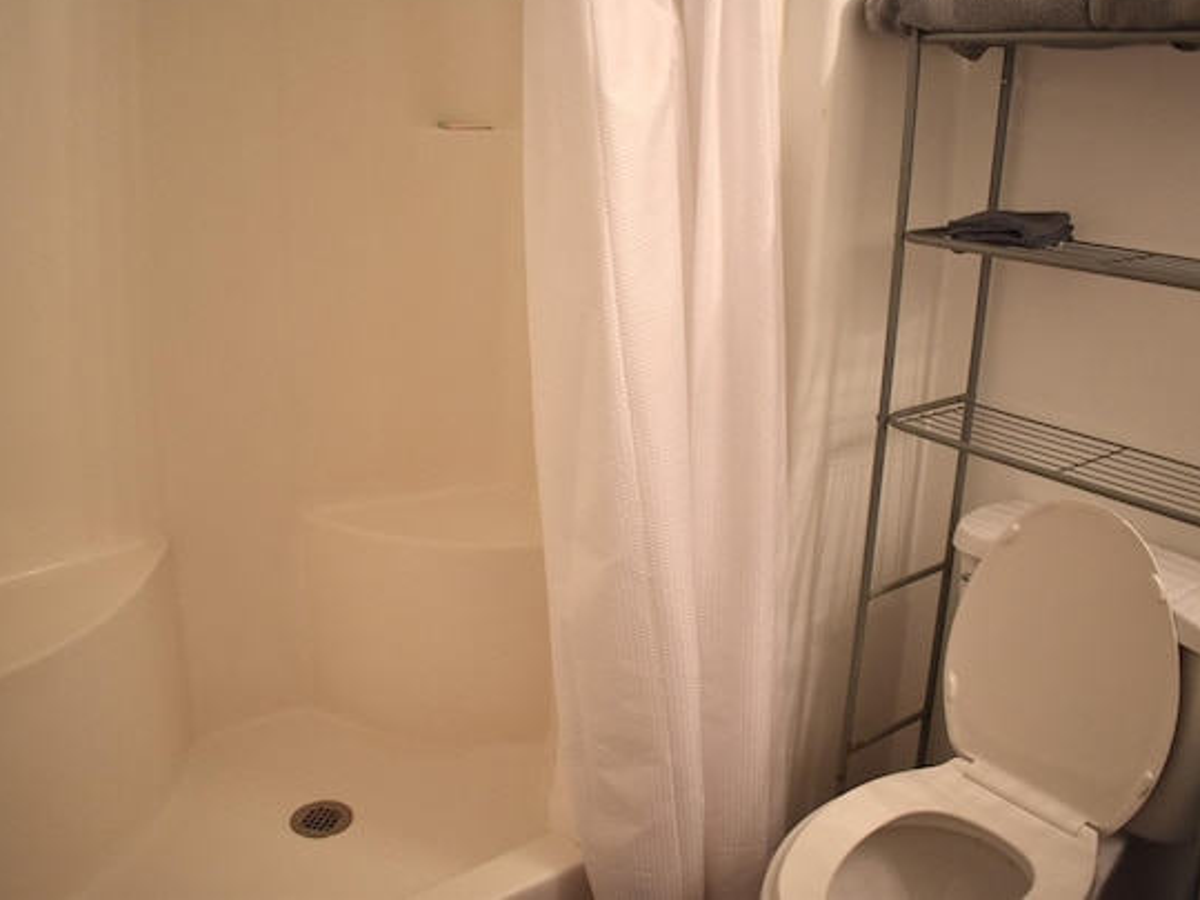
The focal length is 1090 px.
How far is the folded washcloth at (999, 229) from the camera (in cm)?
149.6
